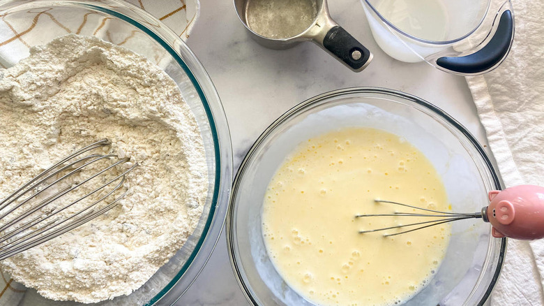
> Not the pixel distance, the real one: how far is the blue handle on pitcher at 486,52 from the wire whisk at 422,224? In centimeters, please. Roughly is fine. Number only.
14
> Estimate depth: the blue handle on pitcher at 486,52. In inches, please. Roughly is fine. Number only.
15
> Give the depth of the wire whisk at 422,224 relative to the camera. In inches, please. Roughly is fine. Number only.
16
